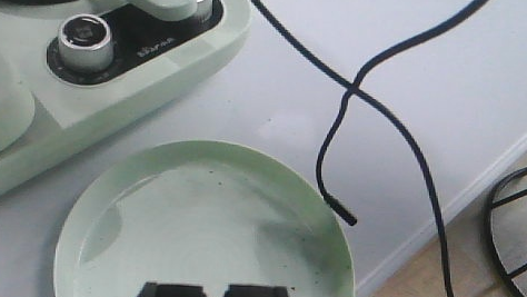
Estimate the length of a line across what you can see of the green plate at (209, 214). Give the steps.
Actual size: about 18.5 cm
Opposite edges: (58, 244), (349, 253)
Size in pixels = sqrt((349 - 58)^2 + (253 - 244)^2) = 291 px
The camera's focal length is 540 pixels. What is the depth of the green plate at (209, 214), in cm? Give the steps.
Distance from the camera = focal length * actual size / size in pixels = 540 * 18.5 / 291 = 34.3 cm
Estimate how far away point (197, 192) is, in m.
0.383
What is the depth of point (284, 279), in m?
0.357
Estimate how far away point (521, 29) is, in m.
0.526
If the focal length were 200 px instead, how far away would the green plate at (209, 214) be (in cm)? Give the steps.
Distance from the camera = focal length * actual size / size in pixels = 200 * 18.5 / 291 = 12.7 cm
